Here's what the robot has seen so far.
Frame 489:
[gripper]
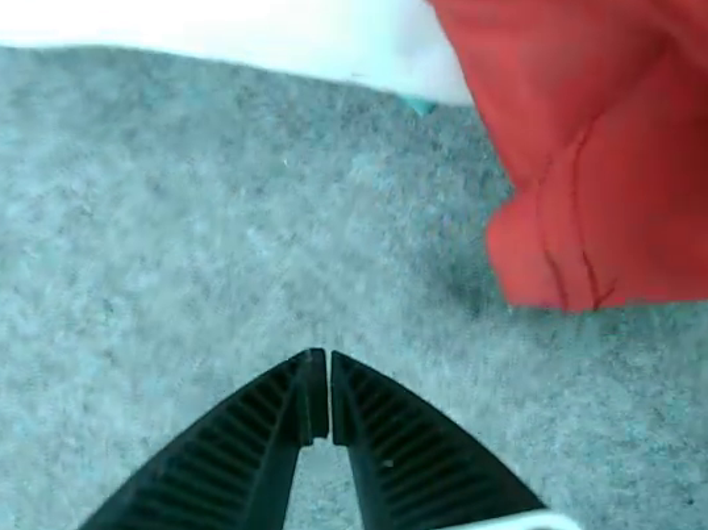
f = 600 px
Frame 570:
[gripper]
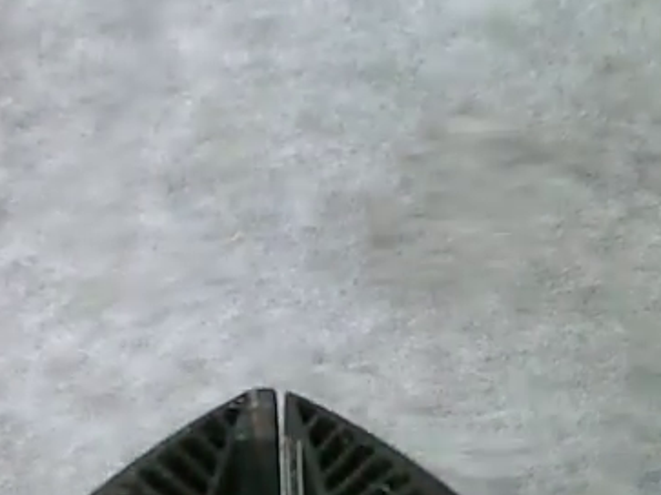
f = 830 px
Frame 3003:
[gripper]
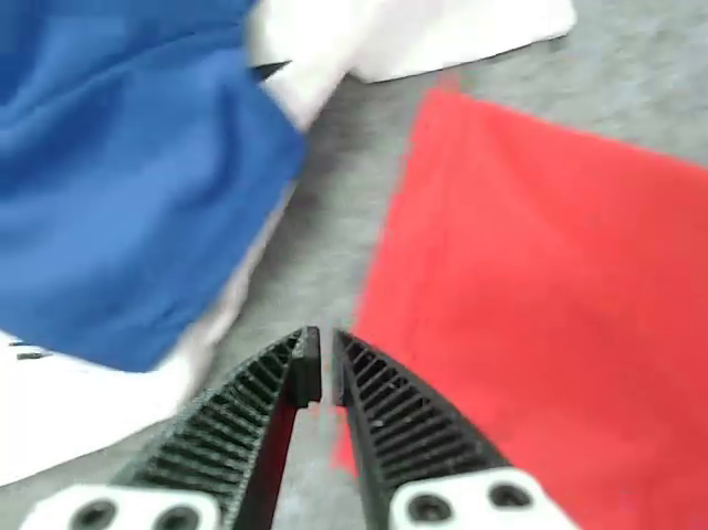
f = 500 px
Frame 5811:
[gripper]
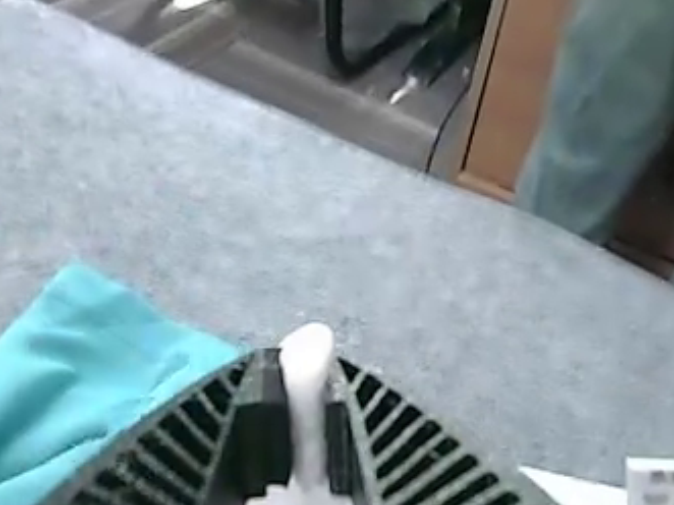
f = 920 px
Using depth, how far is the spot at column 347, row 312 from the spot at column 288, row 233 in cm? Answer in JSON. {"result_cm": 5.2}
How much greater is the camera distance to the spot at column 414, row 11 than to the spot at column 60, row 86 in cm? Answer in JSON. {"result_cm": 150.3}
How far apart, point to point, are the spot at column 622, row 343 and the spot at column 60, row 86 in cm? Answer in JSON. {"result_cm": 30.3}
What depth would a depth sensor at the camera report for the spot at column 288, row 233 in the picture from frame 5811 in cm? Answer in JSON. {"result_cm": 42.2}
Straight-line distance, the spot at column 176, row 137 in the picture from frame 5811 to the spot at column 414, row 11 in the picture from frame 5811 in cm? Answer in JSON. {"result_cm": 160.8}
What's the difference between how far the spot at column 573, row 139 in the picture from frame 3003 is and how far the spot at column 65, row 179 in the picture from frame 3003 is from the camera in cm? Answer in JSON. {"result_cm": 4.7}
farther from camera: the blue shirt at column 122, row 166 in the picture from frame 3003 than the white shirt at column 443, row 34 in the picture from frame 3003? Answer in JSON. {"result": false}
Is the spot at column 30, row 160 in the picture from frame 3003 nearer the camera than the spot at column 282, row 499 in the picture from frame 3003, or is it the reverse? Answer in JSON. {"result": "spot at column 30, row 160 in the picture from frame 3003"}
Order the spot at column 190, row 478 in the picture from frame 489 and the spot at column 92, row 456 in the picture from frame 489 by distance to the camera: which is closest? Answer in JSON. {"result": "spot at column 190, row 478 in the picture from frame 489"}
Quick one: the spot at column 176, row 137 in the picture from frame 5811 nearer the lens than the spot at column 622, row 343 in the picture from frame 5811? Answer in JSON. {"result": false}
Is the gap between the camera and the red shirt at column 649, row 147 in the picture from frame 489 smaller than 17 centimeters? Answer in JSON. {"result": true}
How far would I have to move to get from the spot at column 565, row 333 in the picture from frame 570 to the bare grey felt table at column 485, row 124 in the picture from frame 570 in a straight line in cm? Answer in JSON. {"result_cm": 4.3}
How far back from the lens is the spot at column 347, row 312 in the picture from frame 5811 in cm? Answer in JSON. {"result_cm": 39.2}
